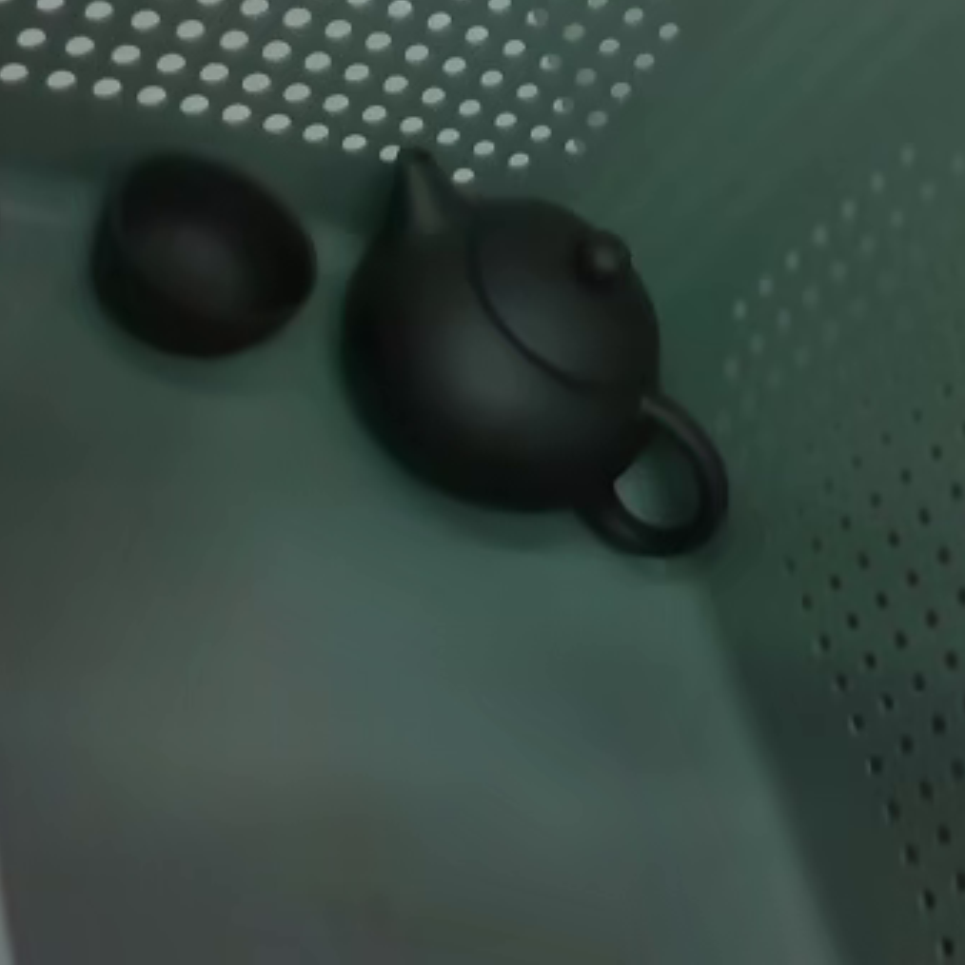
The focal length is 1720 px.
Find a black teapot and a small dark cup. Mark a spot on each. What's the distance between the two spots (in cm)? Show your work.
Black teapot: at (521, 355), depth ≈ 38.2 cm
Small dark cup: at (201, 249), depth ≈ 37.7 cm
Difference in the image plane ≈ 7.3 cm
Depth difference = 38.2 - 37.7 = 0.5 cm
Straight-line distance = √(difference in the image plane² + depth difference²) = √(7.3² + 0.5²) = 7.3 cm
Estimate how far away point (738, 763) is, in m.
0.41
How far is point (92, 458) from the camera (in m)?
0.35
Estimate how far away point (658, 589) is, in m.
0.42
